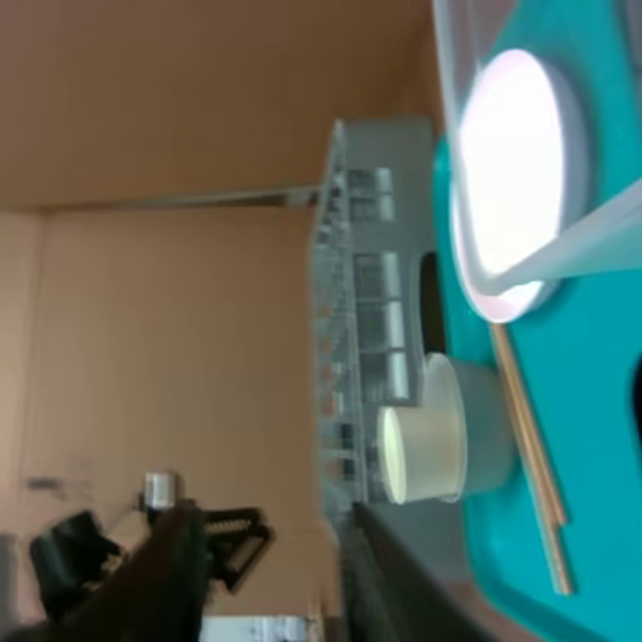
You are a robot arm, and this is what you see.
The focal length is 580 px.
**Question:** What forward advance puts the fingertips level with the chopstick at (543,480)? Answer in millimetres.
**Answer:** Roughly 236 mm

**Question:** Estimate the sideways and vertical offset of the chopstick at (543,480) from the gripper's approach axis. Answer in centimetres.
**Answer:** Right 18.2 cm / down 18.8 cm

